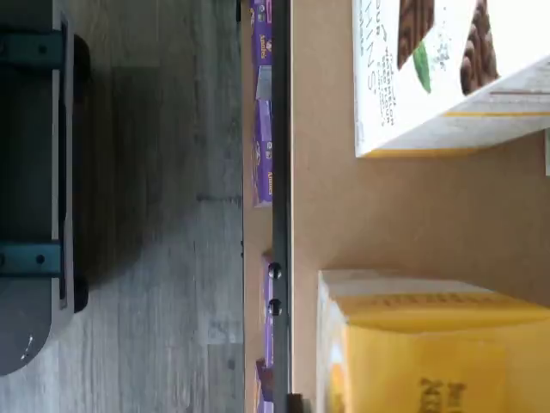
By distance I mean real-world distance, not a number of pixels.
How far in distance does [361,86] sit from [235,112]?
0.767 metres

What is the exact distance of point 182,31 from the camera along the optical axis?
96.8 cm

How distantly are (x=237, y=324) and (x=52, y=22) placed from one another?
579 millimetres

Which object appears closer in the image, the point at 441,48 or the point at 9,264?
the point at 441,48

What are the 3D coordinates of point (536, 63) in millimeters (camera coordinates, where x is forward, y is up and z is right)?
(103, 30, 50)

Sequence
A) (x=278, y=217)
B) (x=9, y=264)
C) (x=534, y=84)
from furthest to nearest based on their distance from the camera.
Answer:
(x=9, y=264), (x=278, y=217), (x=534, y=84)

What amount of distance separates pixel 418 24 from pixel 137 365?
89.6 centimetres

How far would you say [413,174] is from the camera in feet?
0.802

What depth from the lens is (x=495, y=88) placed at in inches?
4.79

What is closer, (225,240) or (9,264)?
(9,264)

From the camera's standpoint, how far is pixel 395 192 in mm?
244

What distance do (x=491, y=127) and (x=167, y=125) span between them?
0.844m

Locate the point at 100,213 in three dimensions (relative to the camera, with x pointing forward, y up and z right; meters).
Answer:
(0.938, 0.004, -0.329)

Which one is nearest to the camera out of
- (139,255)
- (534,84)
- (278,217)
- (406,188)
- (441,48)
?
(534,84)

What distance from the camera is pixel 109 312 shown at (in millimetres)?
934

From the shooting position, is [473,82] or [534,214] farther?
[534,214]

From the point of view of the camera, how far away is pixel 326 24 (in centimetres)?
24.4

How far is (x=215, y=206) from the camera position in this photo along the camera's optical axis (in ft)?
3.156

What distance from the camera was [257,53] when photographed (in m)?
0.711

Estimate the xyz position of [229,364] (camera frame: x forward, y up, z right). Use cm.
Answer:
(95.2, -27.2, -9.6)

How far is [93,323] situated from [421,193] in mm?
820

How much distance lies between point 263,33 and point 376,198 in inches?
20.34

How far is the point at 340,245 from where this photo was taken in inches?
9.47
